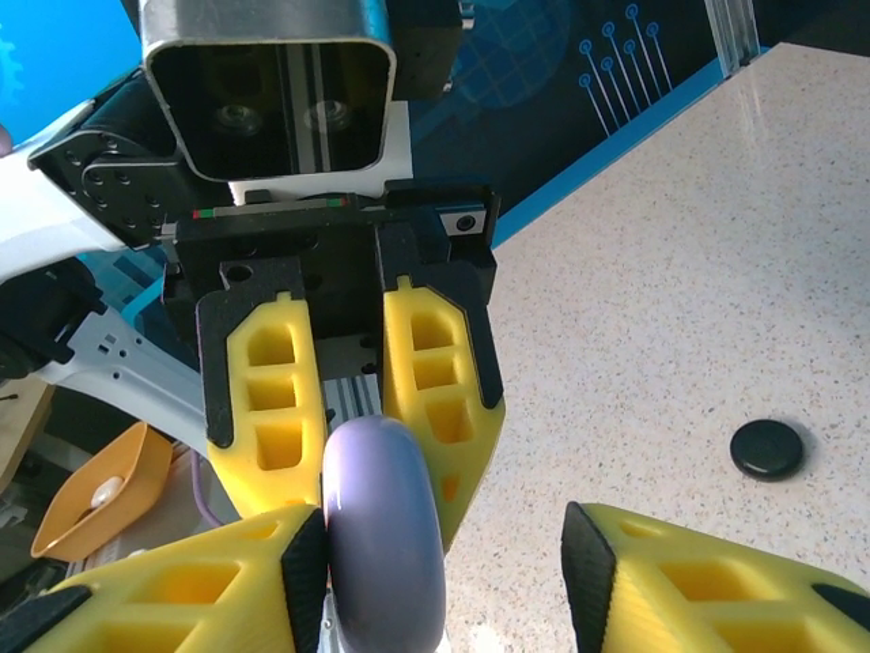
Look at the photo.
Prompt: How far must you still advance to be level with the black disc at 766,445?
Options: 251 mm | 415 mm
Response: 251 mm

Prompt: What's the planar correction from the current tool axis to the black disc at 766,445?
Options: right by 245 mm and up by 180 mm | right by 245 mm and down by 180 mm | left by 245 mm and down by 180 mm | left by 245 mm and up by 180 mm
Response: right by 245 mm and down by 180 mm

